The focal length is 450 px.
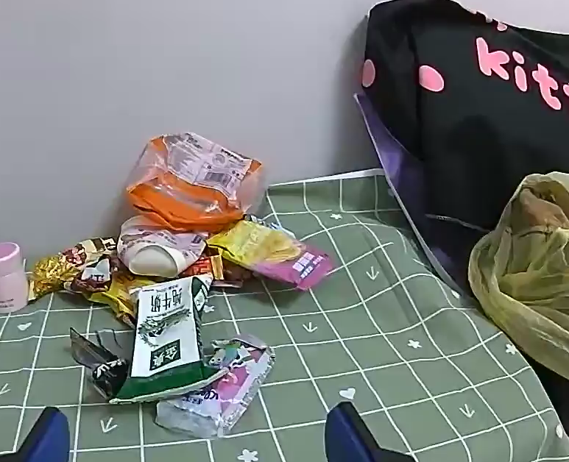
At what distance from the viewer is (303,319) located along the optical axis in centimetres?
44.8

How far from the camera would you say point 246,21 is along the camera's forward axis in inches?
20.08

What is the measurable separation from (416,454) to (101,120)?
476 millimetres

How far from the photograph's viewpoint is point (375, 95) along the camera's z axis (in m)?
0.54

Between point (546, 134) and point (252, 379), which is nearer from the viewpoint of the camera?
point (252, 379)

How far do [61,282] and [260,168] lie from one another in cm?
26.6

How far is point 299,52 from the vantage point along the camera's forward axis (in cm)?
54.6

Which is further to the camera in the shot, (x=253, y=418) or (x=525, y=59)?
(x=525, y=59)

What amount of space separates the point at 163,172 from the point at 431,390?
357 mm

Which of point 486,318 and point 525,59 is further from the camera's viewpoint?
point 525,59

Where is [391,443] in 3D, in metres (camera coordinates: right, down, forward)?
(0.084, 0.151, 0.301)

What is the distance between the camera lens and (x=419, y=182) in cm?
53.7

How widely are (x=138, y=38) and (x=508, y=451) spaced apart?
0.56m

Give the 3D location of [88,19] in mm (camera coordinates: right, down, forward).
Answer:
(-208, -254, 448)

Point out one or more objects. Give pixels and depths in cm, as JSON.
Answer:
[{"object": "silvery pink wrapper", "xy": [218, 389], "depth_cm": 32.1}, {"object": "flattened green milk carton", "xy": [167, 341], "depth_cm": 33.3}, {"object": "orange bag", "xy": [193, 179], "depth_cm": 51.4}, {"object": "small pink jar", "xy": [1, 268], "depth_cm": 40.5}, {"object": "table", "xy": [347, 385], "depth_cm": 36.1}]

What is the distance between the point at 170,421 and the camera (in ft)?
0.99

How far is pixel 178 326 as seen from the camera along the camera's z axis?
346mm

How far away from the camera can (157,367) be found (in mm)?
308
